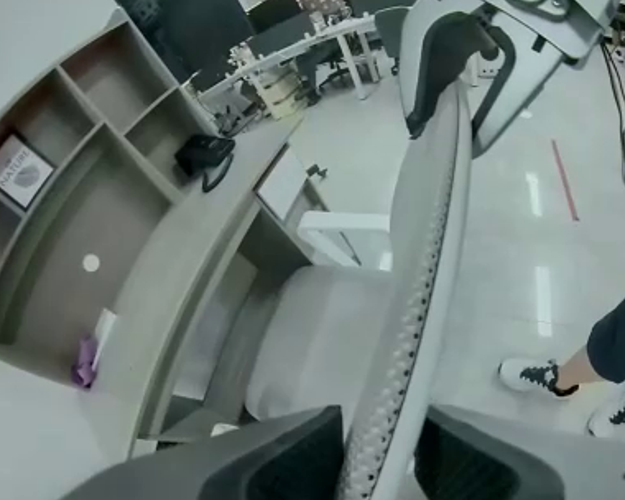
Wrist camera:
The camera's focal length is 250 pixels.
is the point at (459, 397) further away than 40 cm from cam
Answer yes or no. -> Yes
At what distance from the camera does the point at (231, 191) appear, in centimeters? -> 66.4
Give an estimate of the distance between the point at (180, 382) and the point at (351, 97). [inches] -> 118.5
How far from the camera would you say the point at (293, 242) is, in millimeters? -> 829
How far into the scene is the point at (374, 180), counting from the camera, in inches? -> 62.3
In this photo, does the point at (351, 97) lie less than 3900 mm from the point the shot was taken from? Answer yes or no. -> Yes
